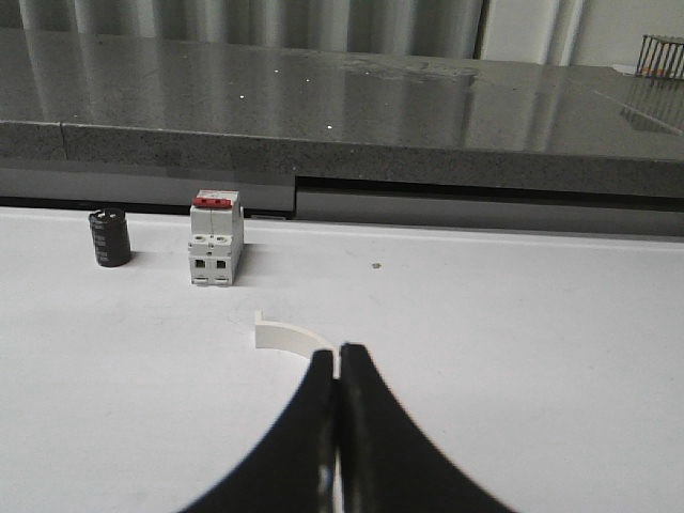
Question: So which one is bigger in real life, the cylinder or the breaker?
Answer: the breaker

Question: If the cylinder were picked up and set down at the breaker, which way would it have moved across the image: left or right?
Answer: right

